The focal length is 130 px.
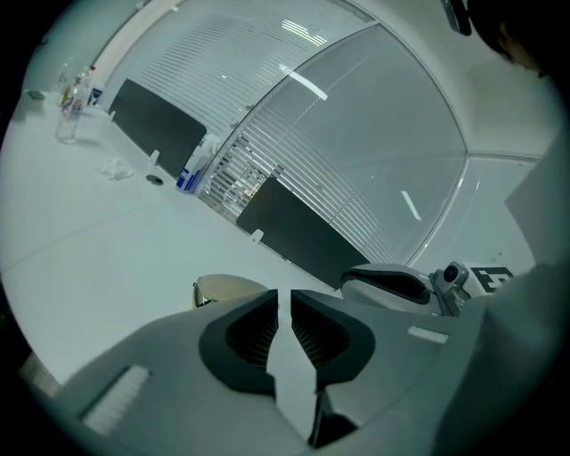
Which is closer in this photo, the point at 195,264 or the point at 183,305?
the point at 183,305

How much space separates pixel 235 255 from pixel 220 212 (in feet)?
0.789

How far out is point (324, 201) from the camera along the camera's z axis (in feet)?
1.877

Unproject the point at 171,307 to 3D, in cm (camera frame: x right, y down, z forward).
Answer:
(-18.5, 13.3, 16.0)

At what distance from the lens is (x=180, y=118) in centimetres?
38.0

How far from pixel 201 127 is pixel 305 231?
595 mm

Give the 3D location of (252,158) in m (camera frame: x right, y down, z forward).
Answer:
(-0.133, -0.272, 0.505)

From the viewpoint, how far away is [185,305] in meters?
0.182

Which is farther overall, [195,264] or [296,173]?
[296,173]

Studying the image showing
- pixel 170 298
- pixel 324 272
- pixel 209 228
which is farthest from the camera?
pixel 324 272

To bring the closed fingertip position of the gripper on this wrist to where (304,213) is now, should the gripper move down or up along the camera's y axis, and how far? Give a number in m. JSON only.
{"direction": "up", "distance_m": 0.105}

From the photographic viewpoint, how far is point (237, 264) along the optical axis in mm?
371

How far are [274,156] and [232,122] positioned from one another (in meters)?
0.218

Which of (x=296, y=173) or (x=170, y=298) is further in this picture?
(x=296, y=173)

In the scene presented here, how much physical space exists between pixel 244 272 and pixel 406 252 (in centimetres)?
97.7

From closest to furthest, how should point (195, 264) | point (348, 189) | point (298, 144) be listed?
point (195, 264) → point (298, 144) → point (348, 189)

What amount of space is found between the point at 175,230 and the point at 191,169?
0.258 m

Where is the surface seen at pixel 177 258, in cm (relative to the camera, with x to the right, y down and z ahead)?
(-23.3, 7.1, 24.3)

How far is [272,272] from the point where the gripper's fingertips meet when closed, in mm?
373

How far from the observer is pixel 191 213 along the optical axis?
0.404 m

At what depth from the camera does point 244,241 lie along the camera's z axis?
1.647 ft

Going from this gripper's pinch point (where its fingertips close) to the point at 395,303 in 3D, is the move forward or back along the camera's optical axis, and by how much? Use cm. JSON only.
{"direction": "back", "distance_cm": 2.9}

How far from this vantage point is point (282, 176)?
1.745 feet

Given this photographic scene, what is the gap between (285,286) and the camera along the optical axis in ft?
1.449

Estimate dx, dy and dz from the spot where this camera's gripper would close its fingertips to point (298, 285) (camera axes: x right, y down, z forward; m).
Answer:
(0.044, 0.179, 0.389)

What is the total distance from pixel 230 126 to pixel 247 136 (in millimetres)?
80

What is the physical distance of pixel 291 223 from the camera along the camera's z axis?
545mm
